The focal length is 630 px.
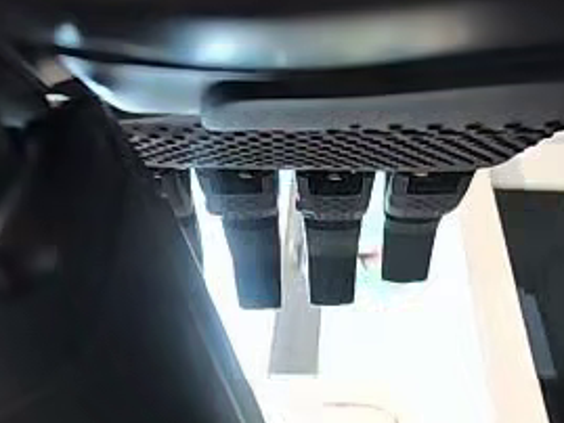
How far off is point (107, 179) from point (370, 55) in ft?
0.087

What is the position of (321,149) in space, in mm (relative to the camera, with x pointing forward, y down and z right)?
(95, -9, 6)

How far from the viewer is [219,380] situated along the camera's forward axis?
0.067 m

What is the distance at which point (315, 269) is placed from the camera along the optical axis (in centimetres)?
18.3

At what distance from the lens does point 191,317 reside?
0.065m

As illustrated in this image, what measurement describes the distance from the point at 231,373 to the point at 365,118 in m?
0.032

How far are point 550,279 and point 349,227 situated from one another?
1.189 feet

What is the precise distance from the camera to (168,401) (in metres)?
0.060

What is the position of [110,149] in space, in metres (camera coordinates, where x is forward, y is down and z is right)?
(0.062, -0.006, -0.016)

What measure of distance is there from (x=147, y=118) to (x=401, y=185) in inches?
3.06

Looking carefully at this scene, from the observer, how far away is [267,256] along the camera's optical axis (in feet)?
0.547

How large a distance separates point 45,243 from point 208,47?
21 millimetres

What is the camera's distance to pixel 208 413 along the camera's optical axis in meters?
0.064

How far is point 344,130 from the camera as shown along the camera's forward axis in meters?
0.081

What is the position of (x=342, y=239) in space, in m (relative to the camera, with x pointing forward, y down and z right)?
(0.174, 0.008, 0.017)

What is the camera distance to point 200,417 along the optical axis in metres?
0.063

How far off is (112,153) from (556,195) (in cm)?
54.5

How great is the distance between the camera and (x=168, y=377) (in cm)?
6.0
